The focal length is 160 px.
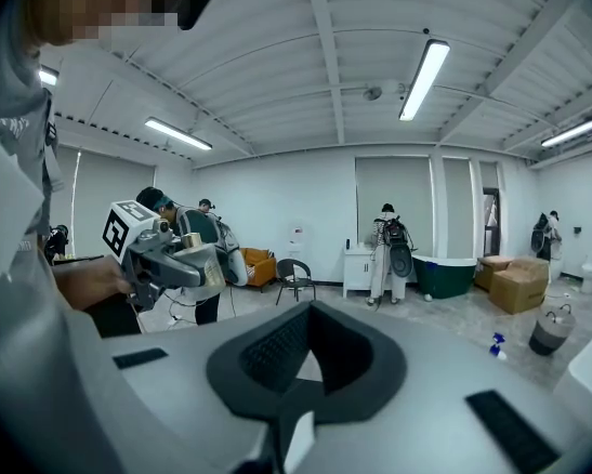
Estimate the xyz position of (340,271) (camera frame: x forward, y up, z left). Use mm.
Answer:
(2961, -641, -814)

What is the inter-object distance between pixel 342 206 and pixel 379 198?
71.4 centimetres

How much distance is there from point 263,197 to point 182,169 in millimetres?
2492

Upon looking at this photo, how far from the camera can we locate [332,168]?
2.87 metres

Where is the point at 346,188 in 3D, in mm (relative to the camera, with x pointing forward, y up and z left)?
(2821, 875, -923)

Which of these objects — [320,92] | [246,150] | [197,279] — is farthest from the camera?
[246,150]

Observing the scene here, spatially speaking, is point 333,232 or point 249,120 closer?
point 249,120

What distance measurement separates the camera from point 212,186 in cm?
377.8

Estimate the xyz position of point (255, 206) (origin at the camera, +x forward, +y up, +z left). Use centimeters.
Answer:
(340.4, 64.3, 85.1)

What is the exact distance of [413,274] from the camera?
2514 mm

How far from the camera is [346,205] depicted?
9.333 feet

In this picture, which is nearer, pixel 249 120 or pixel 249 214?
pixel 249 120

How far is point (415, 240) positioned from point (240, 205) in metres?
3.64

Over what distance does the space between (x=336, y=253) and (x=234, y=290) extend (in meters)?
1.94

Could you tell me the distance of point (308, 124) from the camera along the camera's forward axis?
2.35 meters

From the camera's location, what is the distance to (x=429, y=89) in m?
0.90

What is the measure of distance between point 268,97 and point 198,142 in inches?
52.46

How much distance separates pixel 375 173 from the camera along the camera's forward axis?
273.3cm

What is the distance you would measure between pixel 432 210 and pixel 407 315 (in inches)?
79.84

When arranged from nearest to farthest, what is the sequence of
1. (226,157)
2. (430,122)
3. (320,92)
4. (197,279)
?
(197,279), (320,92), (430,122), (226,157)

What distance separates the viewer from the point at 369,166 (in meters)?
2.75

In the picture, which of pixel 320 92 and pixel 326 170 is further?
pixel 326 170

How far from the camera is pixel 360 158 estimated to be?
278.2 centimetres
